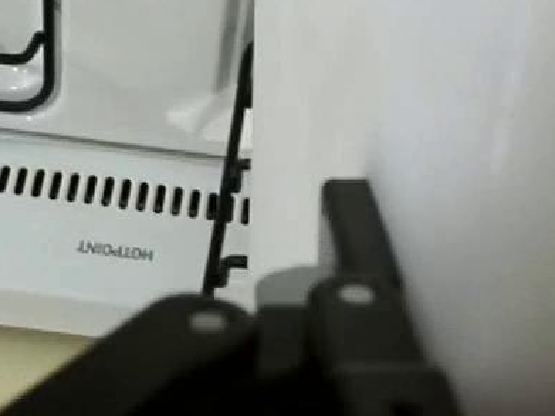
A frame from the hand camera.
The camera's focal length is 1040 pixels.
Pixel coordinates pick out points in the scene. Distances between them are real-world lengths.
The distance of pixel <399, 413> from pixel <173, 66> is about 53.9cm.
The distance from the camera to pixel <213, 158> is 66.3cm.
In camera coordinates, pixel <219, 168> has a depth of 66.1cm.
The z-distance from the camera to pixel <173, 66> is 62.2cm.
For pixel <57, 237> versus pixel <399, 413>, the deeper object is pixel <57, 237>.
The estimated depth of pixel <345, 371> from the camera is 10.6cm.
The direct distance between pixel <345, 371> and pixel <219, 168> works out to 55.8cm.
